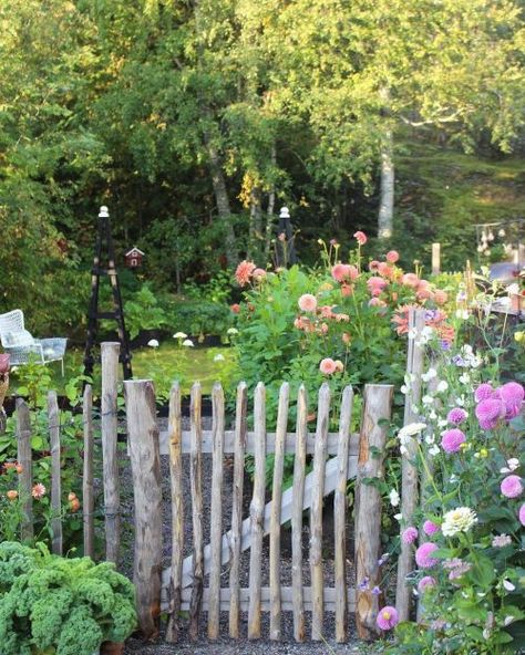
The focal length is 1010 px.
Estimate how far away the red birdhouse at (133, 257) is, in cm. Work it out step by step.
Edges: (134, 246), (134, 268)
True size ≈ 30.2 cm
Apparent size = 268 − 246 = 22 px
Distance from the camera = focal length × true size / apparent size = 1010 × 30.2 / 22 = 1386.5 cm
